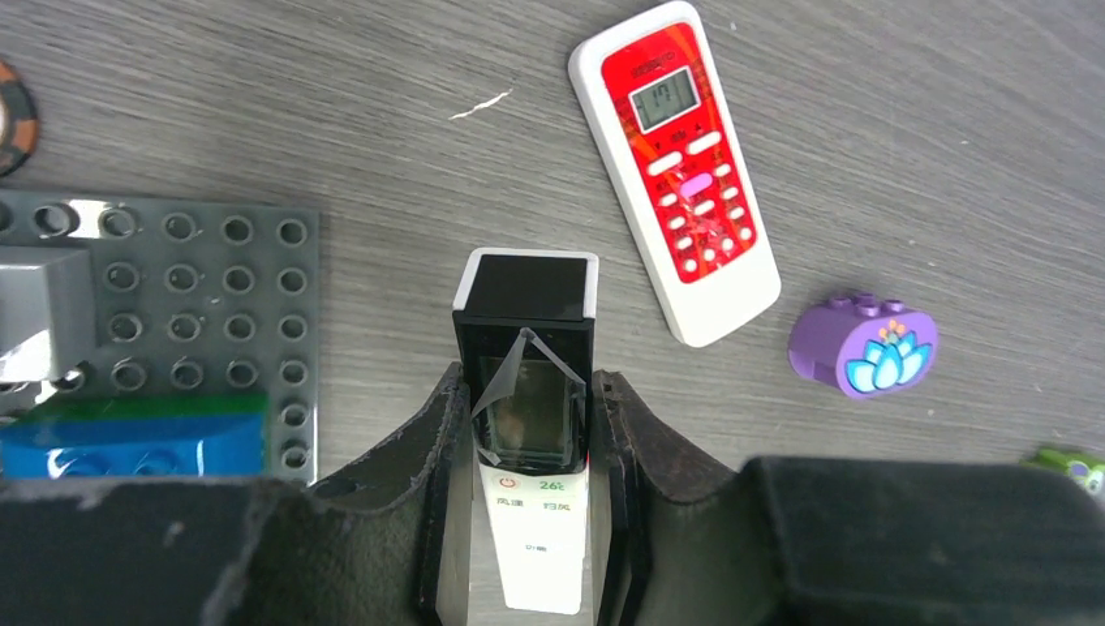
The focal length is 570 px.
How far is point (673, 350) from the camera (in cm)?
26.0
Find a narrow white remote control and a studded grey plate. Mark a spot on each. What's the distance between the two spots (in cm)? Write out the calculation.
Narrow white remote control: pixel (643, 71), depth ~ 21.0 cm
Studded grey plate: pixel (205, 268), depth ~ 18.1 cm
Difference in the image plane ~ 16.5 cm
Depth difference = 21.0 - 18.1 = 2.9 cm
Straight-line distance = sqrt(difference in the image plane**2 + depth difference**2) = sqrt(16.5**2 + 2.9**2) = 16.8 cm
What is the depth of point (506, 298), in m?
0.122
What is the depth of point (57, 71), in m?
0.166
